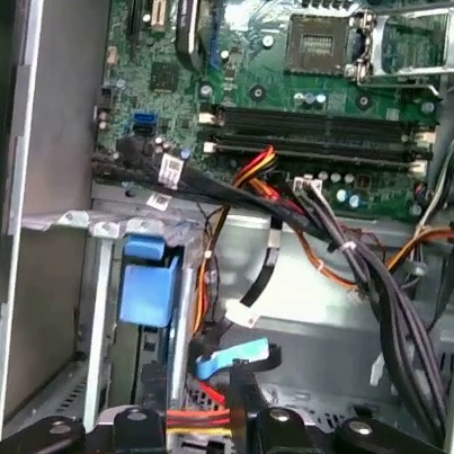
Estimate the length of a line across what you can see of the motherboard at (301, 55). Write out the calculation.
Actual size ≈ 24.2 cm
Edges: (108, 31), (449, 75)
Size in the image = √((449 - 108)² + (75 - 31)²) = 344 px
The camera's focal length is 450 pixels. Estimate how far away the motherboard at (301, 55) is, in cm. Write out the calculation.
Depth = focal length · actual size / size in the image = 450 · 24.2 / 344 = 31.7 cm
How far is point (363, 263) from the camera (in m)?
0.26
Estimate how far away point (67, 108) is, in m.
0.29
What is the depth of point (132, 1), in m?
0.34
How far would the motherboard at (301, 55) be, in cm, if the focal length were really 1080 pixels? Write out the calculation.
Depth = focal length · actual size / size in the image = 1080 · 24.2 / 344 = 76.0 cm
